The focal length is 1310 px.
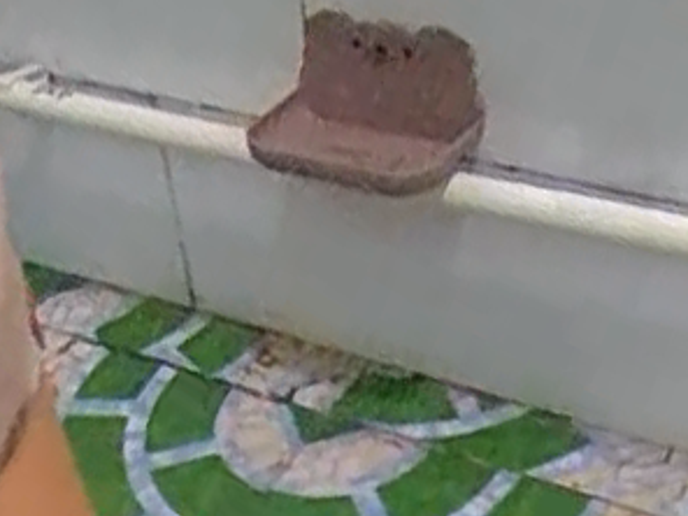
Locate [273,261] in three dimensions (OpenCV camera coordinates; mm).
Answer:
(-55, 3, 1010)

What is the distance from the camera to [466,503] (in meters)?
0.848

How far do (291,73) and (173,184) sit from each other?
19.5 cm

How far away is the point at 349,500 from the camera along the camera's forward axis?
0.880m

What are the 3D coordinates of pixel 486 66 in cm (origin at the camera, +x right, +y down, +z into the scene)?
(9.6, -12.9, 88.4)

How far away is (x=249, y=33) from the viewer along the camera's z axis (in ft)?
2.780

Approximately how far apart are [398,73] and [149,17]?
0.182 metres

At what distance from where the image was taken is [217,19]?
856 mm

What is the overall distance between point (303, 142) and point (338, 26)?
88 millimetres

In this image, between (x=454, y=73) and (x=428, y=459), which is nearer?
(x=454, y=73)

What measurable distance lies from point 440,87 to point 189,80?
188 mm

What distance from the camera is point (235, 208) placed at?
0.998m

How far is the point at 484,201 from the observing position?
2.631 feet

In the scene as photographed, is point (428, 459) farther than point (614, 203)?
Yes

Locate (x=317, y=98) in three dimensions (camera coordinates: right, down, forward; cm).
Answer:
(-1.8, -10.8, 89.0)

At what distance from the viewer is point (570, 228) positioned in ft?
2.538

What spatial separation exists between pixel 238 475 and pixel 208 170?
23.3 cm

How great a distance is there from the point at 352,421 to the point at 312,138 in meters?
0.224

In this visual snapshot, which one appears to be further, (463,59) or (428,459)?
(428,459)

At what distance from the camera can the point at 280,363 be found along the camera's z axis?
1010 millimetres

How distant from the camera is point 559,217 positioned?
30.38 inches
